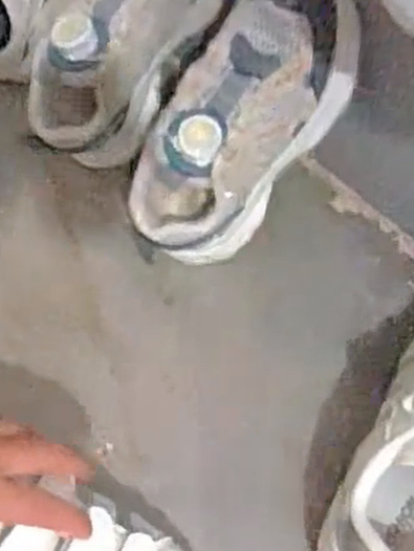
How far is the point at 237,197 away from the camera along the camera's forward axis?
528 millimetres

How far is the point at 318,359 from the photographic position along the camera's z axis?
58.8 centimetres

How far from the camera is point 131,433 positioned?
0.548 meters

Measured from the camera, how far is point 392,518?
50.3 centimetres

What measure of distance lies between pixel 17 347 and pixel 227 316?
0.530 feet

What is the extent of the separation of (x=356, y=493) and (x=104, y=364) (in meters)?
0.213

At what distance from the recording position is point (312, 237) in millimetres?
626

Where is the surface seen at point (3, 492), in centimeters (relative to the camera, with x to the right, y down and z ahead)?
(-10.8, 11.5, 39.2)

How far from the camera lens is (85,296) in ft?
1.947

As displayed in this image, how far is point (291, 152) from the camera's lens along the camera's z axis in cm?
55.6

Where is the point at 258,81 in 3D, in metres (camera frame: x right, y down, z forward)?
(0.029, -0.117, 0.512)

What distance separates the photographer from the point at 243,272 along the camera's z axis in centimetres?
61.1

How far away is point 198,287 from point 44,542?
24.7 centimetres

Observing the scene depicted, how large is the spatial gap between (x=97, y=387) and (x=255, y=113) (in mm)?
216

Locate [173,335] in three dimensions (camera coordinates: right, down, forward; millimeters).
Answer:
(-26, 46, 591)

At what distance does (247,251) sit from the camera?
2.018 feet
